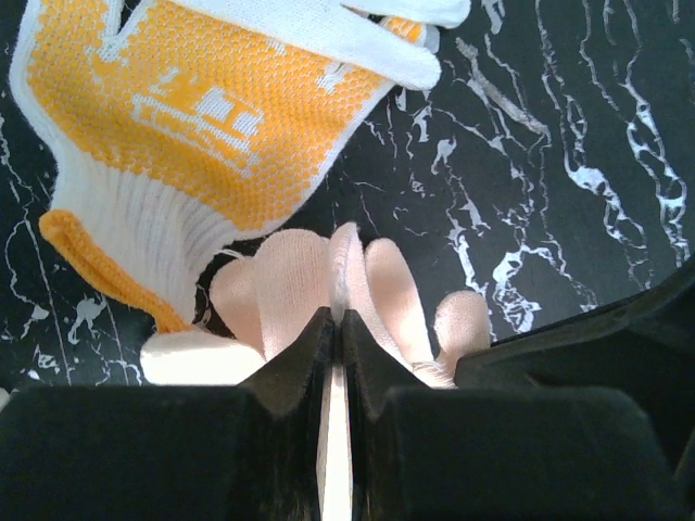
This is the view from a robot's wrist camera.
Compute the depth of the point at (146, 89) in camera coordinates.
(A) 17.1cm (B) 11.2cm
A
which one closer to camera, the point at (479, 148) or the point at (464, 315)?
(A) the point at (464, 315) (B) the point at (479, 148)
A
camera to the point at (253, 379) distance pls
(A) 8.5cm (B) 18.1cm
A
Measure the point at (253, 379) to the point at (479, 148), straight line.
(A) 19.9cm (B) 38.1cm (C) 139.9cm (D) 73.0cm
A
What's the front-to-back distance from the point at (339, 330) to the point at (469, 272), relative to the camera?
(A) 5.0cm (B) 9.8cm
B
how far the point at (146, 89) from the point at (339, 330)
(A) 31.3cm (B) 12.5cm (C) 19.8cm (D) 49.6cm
B
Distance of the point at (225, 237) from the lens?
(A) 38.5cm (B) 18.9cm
B
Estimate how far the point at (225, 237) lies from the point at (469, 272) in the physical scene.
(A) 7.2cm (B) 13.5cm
B
